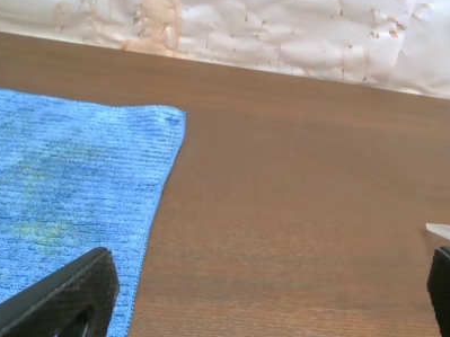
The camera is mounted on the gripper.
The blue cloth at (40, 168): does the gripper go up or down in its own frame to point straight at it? down
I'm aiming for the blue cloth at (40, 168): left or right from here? left
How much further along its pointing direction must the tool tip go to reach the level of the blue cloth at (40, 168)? about 19.6cm
